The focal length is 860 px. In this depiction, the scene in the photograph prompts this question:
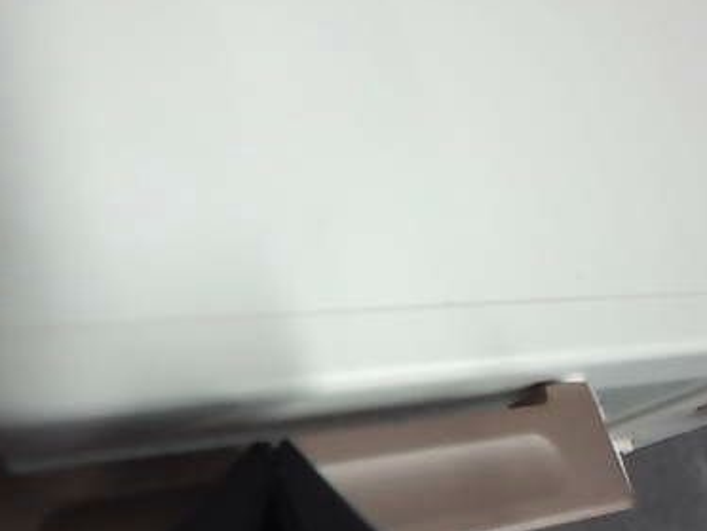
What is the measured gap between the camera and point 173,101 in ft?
0.472

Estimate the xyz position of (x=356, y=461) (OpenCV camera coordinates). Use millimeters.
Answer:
(0, 33, 147)

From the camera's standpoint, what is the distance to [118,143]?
135mm

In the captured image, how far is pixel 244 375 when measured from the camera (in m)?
0.130

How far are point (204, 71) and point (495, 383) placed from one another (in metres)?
0.079

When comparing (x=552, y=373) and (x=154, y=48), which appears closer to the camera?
(x=154, y=48)

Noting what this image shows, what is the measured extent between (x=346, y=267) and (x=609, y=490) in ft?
0.228

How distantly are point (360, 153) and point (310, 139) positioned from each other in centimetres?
1.0

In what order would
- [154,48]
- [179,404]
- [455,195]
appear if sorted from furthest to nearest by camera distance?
[455,195], [154,48], [179,404]

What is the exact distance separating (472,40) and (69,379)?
0.384ft

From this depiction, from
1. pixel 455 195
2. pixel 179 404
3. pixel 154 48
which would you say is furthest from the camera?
pixel 455 195

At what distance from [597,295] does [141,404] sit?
98 mm

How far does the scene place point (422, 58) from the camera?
180 mm

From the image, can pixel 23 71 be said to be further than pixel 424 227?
No

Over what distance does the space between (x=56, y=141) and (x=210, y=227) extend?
0.089ft

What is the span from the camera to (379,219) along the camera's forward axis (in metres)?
0.157

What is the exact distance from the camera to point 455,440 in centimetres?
15.9

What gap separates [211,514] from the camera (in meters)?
0.103

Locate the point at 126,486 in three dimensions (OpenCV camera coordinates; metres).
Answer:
(-0.034, 0.033, 0.124)

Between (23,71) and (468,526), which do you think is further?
(468,526)

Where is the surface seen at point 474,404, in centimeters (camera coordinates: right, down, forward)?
(2.4, 2.8, 17.6)

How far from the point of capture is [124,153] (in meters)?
0.135

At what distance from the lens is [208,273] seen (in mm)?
134
